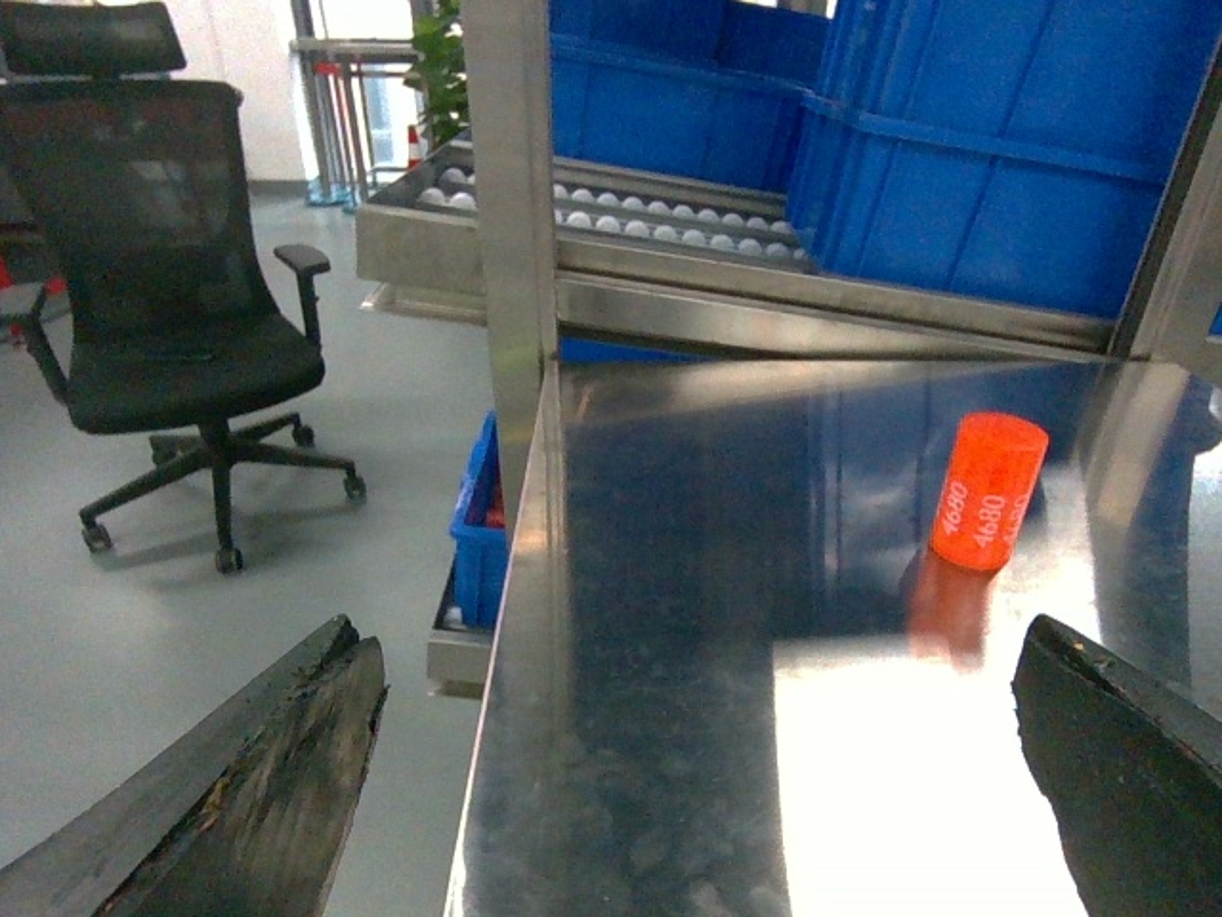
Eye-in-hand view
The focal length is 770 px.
A gripper closing on the orange round-topped capacitor needs an opening of about 4.6 cm.
Of the two, the orange round-topped capacitor and the caster wheel seen at x=231, y=562, the one nearest the camera is the orange round-topped capacitor.
The distance from the orange round-topped capacitor seen at x=999, y=447 to the caster wheel seen at x=231, y=562 is 170.1 cm.
